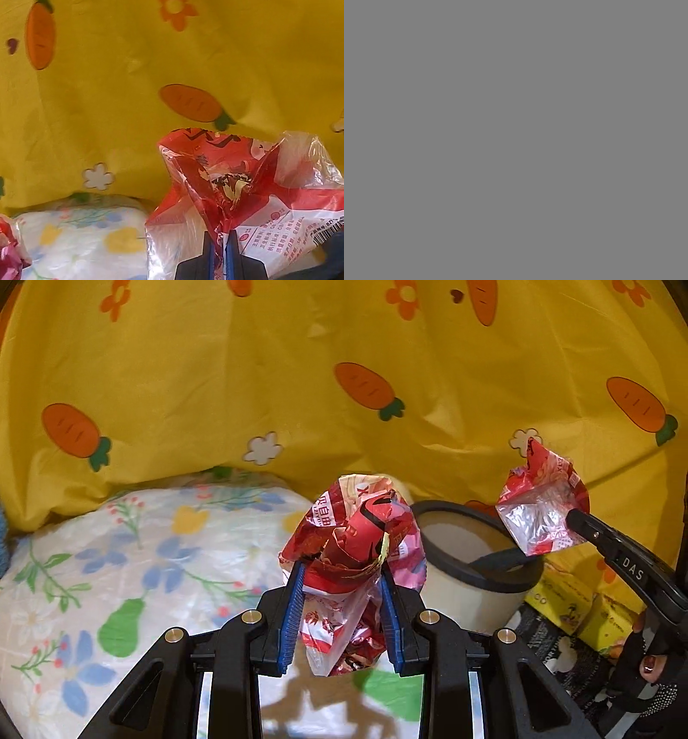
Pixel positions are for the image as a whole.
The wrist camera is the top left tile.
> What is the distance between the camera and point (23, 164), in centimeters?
Close to 46.6 cm.
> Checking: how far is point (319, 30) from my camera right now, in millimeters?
It's 269 mm away.
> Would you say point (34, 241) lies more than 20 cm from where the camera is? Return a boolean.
true
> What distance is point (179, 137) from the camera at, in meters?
Looks like 0.156 m.
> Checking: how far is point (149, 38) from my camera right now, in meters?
Roughly 0.483 m.
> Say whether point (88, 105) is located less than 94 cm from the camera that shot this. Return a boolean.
true
